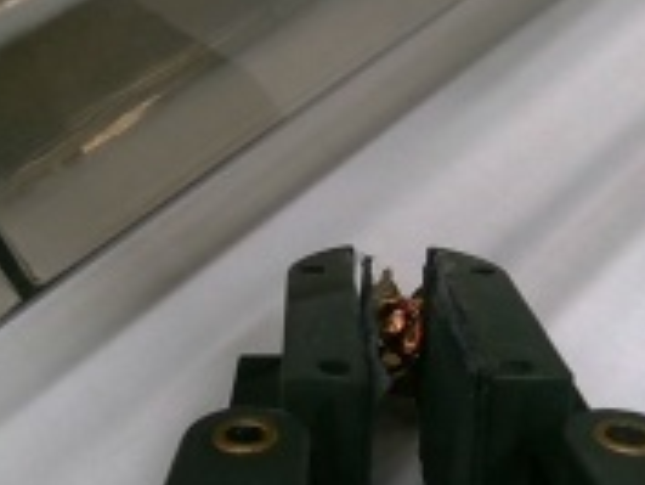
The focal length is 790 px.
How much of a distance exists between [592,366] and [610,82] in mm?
59

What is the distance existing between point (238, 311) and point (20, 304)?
47 mm

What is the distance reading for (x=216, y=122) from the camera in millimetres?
81

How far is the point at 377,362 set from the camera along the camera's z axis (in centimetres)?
9.3

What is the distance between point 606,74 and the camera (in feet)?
0.481

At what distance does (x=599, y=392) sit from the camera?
0.362 feet

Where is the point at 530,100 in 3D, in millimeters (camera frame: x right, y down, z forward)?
(37, -25, 143)

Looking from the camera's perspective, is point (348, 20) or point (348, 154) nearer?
point (348, 20)

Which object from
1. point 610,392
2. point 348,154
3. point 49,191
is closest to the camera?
point 49,191

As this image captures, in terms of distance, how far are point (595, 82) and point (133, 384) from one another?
3.82 inches

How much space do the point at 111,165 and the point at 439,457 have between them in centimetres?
4.6

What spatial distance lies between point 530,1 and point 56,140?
0.117 metres

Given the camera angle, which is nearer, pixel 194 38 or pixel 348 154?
pixel 194 38

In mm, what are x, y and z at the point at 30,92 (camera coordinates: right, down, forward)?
(-22, -11, 62)

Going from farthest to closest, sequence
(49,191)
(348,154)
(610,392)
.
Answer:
(348,154)
(610,392)
(49,191)

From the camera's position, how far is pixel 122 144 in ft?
0.239

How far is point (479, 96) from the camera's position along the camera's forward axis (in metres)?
0.144

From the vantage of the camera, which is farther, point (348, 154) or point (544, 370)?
point (348, 154)

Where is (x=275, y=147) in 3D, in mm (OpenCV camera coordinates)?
(-8, -16, 138)

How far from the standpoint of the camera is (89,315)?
12.0 cm

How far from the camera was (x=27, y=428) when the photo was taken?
110mm

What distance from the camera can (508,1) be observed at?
0.520 ft

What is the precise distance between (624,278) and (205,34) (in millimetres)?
79
